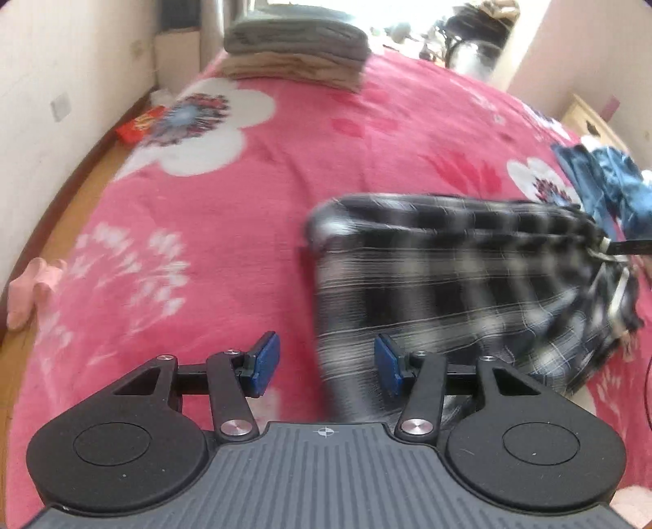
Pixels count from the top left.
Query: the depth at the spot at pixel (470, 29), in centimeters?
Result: 139.1 centimeters
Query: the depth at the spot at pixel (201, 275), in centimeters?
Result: 21.9 centimeters
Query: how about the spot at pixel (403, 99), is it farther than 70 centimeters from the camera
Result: No
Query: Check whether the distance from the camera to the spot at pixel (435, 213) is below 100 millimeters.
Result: No
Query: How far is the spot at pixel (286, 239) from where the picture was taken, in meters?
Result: 0.249 meters
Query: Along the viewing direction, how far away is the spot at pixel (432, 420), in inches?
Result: 2.4 inches
